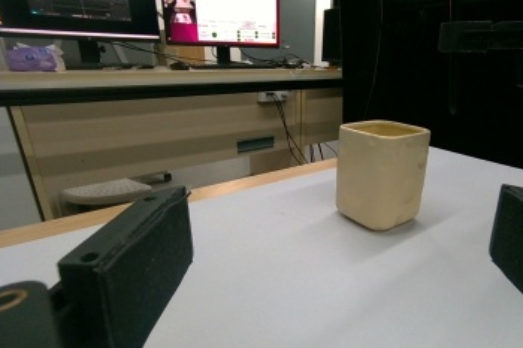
| the cup width estimate (cm) | 10 |
| the cup camera range (cm) | 33 |
